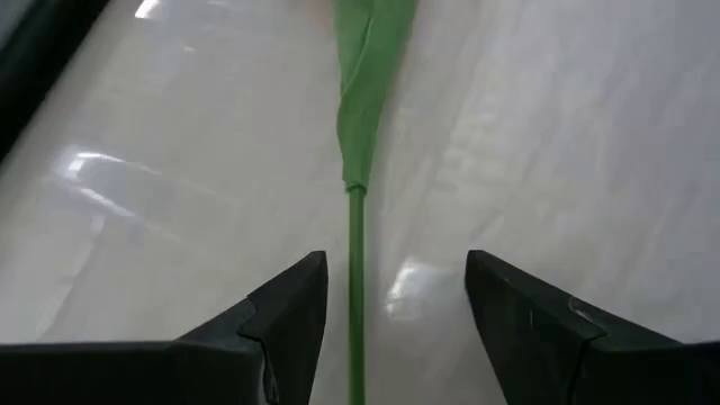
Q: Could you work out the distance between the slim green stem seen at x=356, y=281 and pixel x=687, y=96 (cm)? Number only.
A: 11.3
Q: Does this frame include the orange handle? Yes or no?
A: no
